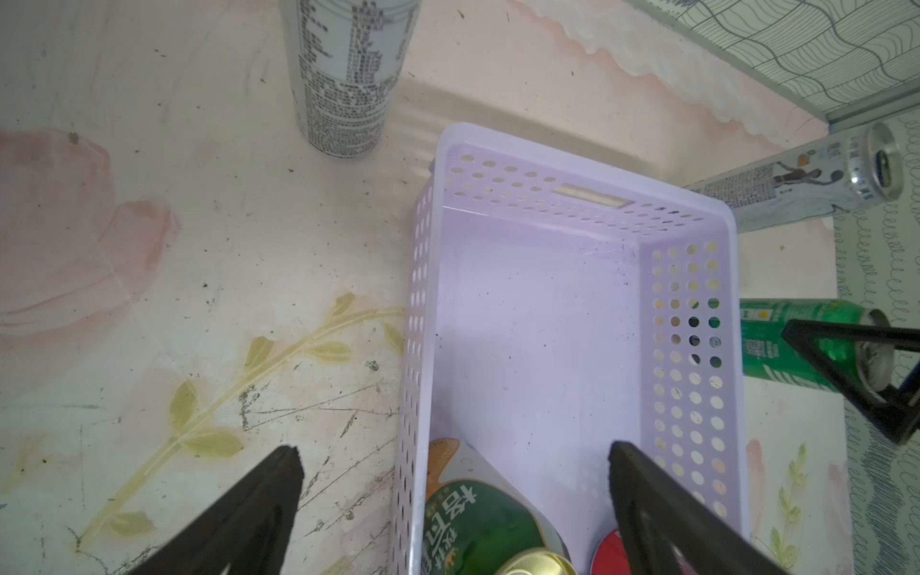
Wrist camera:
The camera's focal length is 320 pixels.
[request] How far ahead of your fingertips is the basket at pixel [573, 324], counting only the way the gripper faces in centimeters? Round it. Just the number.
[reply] 18
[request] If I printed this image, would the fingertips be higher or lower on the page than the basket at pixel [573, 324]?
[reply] lower
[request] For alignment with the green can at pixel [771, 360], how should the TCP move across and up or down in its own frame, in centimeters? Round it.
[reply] right by 25 / down by 8
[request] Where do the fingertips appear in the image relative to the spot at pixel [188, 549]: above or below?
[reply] above
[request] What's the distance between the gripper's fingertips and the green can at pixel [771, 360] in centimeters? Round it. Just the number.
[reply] 30
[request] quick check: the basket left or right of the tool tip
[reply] right
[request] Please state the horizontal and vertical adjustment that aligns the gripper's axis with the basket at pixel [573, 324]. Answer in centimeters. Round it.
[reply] right by 11 / down by 8
